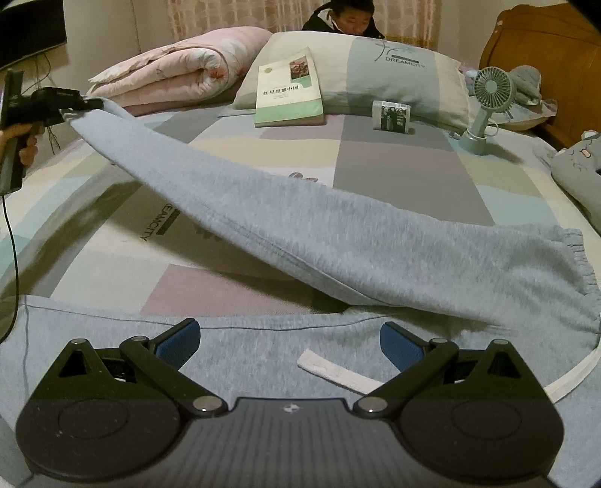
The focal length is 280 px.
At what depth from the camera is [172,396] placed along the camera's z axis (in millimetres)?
58

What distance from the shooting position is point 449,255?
0.731 ft

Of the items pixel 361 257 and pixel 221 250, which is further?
pixel 221 250

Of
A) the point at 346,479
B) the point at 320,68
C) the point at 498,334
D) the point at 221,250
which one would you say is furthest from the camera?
the point at 320,68

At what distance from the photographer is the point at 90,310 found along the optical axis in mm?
257

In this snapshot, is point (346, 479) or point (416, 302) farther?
point (416, 302)

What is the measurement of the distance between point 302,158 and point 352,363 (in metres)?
0.372

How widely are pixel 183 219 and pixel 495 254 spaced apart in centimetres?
39.1

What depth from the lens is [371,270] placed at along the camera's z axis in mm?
217

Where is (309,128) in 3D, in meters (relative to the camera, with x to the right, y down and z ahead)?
(0.038, -0.292, 0.582)

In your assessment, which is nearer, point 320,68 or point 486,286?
point 486,286

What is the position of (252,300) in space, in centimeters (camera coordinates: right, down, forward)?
(-3.9, 4.0, 26.3)

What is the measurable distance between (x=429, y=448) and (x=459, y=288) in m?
0.212

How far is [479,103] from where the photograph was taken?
430 millimetres

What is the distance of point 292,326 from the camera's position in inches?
9.19

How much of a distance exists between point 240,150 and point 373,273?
0.413 metres

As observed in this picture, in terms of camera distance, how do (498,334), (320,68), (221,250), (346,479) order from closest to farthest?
(346,479) < (498,334) < (221,250) < (320,68)

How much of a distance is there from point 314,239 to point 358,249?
38mm

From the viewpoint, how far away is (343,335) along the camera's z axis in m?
0.220

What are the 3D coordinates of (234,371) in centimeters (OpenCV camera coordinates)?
(-4.7, 9.1, 21.0)

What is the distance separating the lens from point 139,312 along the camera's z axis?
0.258 metres

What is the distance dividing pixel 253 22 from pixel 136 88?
61.63 inches

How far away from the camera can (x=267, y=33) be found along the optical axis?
0.924 metres
